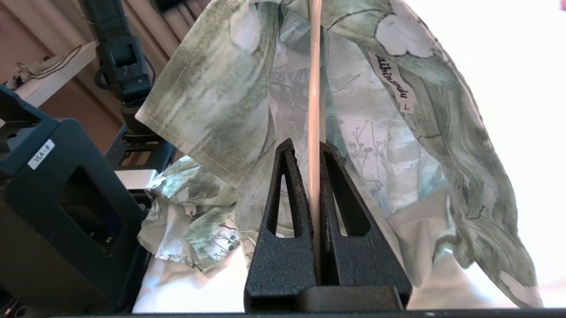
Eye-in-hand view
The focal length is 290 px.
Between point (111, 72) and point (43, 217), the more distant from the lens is point (111, 72).
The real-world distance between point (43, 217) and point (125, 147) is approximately thirty-nine centimetres.
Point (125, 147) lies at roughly sixty-six centimetres from the camera.
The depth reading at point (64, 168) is thirty-four centimetres.
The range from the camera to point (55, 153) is thirty-two centimetres.
